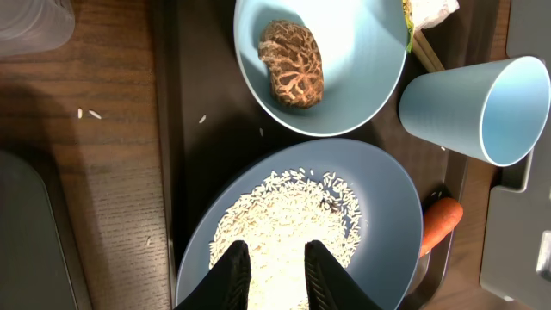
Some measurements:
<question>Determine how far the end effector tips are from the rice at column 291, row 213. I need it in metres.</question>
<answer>0.144 metres</answer>
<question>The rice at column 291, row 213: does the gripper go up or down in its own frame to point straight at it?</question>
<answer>down</answer>
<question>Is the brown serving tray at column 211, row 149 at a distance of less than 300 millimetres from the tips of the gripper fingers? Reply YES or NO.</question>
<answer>YES</answer>
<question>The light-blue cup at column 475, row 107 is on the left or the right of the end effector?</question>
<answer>right</answer>
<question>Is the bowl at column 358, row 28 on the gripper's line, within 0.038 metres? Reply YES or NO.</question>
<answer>NO</answer>
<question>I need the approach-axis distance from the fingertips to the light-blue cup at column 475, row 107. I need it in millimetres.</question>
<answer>107 millimetres</answer>
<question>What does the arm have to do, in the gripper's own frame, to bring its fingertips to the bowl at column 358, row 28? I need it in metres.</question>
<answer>right: 0.061 metres, up: 0.066 metres and forward: 0.159 metres</answer>
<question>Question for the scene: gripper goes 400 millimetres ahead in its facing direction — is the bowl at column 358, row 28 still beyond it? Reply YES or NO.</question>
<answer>NO</answer>
